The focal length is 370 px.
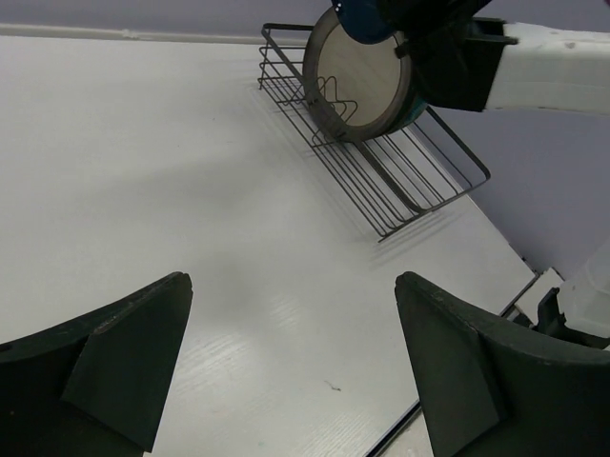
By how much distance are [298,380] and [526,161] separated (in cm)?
64.2

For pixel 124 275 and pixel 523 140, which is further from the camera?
pixel 523 140

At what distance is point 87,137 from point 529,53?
1.588 feet

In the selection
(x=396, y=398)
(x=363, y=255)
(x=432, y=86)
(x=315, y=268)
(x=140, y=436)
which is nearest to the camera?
(x=140, y=436)

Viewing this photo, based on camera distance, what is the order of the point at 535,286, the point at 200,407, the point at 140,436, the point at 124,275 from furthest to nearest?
the point at 535,286
the point at 124,275
the point at 200,407
the point at 140,436

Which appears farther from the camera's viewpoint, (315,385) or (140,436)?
(315,385)

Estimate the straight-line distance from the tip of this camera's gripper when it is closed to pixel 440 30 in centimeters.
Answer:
23.3

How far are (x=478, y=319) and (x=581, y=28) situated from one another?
2.548ft

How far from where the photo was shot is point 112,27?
61.8cm

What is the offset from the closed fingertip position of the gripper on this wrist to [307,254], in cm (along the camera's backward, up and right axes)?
(-36.5, -1.2, 0.6)

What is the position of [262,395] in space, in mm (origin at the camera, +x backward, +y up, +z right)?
(-386, -168, -47)

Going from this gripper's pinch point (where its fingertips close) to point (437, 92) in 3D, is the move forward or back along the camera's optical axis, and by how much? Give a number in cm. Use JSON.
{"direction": "forward", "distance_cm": 15.4}

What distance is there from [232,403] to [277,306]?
122mm

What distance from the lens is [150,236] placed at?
0.430m

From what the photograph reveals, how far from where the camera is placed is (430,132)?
34.13 inches

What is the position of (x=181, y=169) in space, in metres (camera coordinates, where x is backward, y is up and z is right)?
(-0.502, 0.087, -0.170)

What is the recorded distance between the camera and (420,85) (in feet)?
1.002

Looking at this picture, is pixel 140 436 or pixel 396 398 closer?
pixel 140 436

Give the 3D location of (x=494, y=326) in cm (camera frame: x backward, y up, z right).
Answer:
(-8.7, -2.2, 4.4)

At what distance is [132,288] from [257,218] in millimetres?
187

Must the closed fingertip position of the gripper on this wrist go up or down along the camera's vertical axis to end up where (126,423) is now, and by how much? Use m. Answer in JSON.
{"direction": "down", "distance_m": 0.033}

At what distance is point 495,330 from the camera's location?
0.083m

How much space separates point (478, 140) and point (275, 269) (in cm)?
58.0

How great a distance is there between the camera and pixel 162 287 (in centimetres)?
12.0

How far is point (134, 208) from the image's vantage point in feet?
1.449

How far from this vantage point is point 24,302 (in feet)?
1.117

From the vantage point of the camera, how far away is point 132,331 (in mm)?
98
